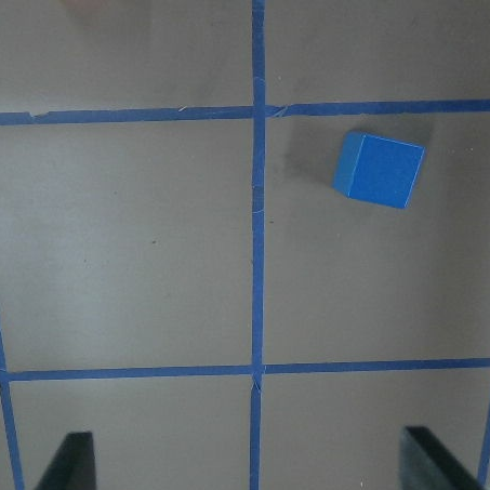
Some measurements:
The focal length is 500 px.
### Which side of the blue block at (x=379, y=167) would you tap to send it toward the middle of the picture, left or right?
a. right b. left
a.

### If a hand at the photo's centre reaches for the blue block at (x=379, y=167), does it go right or left?
a. right b. left
a.

